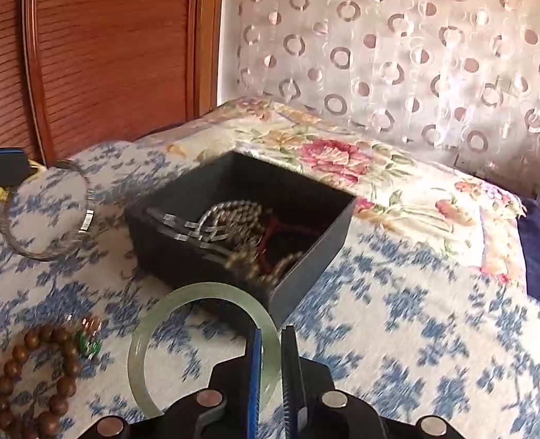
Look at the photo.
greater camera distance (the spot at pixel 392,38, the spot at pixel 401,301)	the spot at pixel 392,38
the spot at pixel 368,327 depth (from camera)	0.214 m
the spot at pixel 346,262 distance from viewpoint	0.268 m
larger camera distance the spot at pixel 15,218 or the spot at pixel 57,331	the spot at pixel 15,218
